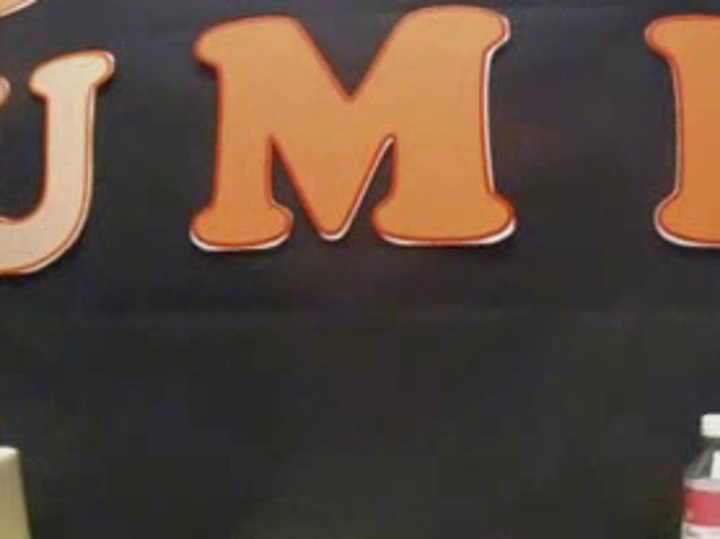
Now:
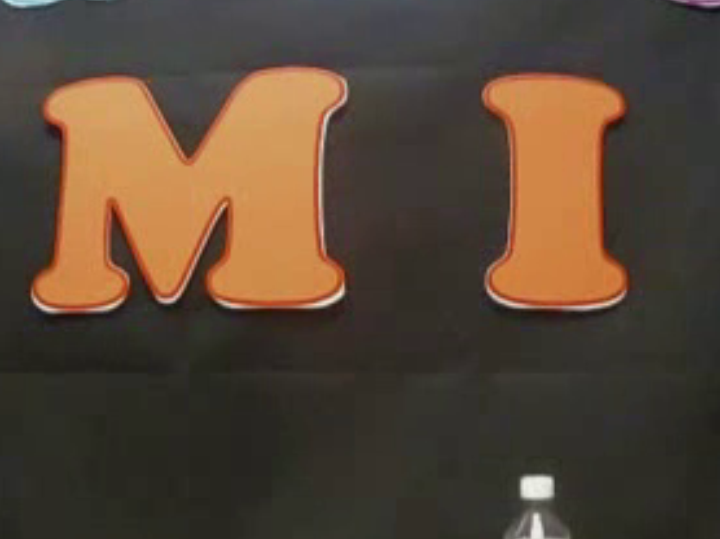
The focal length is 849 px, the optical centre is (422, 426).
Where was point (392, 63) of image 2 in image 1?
[551, 2]
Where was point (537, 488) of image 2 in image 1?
[719, 426]
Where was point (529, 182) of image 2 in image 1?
[695, 121]
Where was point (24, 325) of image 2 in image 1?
[183, 264]
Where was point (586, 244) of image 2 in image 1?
out of view
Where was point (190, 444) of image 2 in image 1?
[360, 384]
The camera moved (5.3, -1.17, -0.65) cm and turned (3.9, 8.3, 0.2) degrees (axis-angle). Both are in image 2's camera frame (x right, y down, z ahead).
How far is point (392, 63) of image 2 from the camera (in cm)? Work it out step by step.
In image 1: (551, 2)
Lens distortion: too large to triangulate
Estimated depth ≈ 87.7 cm
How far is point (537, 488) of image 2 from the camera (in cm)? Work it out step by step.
In image 1: (719, 426)
Lens distortion: too large to triangulate
Estimated depth ≈ 73.8 cm
